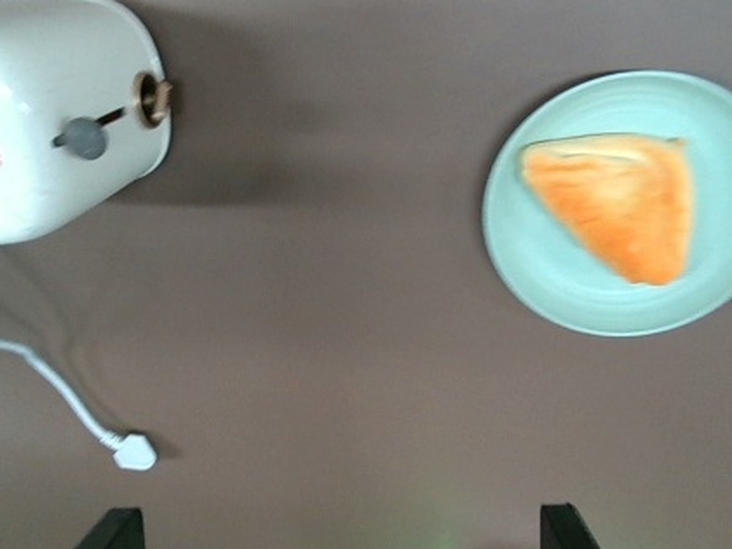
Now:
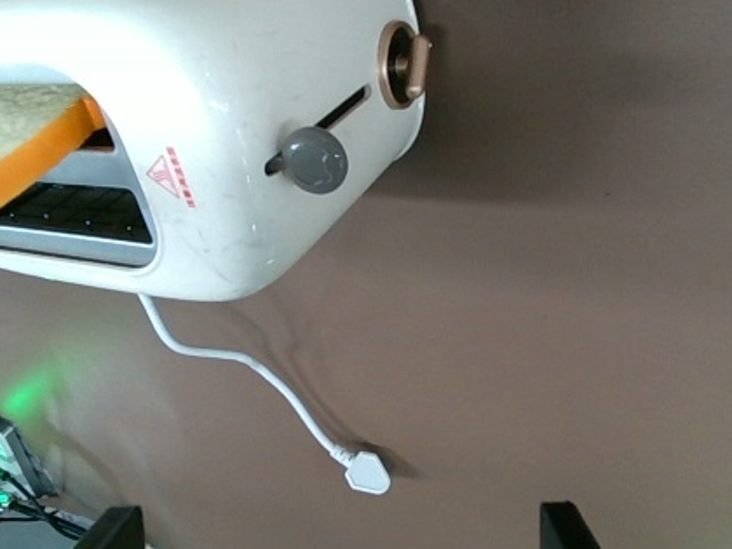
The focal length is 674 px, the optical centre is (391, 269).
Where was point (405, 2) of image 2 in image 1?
[153, 61]
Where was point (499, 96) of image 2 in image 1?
[221, 128]
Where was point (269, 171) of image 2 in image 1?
[55, 144]
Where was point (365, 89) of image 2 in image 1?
[123, 109]
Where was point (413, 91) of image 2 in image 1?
[158, 116]
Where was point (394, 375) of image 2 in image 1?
[156, 358]
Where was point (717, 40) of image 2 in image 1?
[346, 93]
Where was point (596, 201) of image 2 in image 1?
[291, 199]
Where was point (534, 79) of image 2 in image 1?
[243, 116]
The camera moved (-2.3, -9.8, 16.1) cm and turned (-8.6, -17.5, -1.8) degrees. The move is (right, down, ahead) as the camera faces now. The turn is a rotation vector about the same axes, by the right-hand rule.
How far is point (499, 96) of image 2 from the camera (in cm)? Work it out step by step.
Match in image 1: (221, 128)
Lens distortion: small
With the camera's turn undone = (221, 128) rotated by (8.6, 17.5, 1.8) degrees = (434, 21)
Disparity in y = 21 - 96 = -75 px
Pixels from centre = 21 - 269 = -248 px
Depth = (focal length * move down - pixels from centre * move ahead) / disparity = (674 * (-9.8) - (-248) * 16.1) / (-75) = (-6605.2 - (-3992.8)) / (-75) = -2612.4 / (-75) = 34.8 cm
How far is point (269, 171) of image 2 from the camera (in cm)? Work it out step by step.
Match in image 1: (55, 144)
Lens distortion: small
With the camera's turn undone = (55, 144) rotated by (8.6, 17.5, 1.8) degrees = (282, 45)
Disparity in y = 45 - 171 = -126 px
Pixels from centre = 45 - 269 = -224 px
Depth = (focal length * move down - pixels from centre * move ahead) / disparity = (674 * (-9.8) - (-224) * 16.1) / (-126) = (-6605.2 - (-3606.4)) / (-126) = -2998.8 / (-126) = 23.8 cm
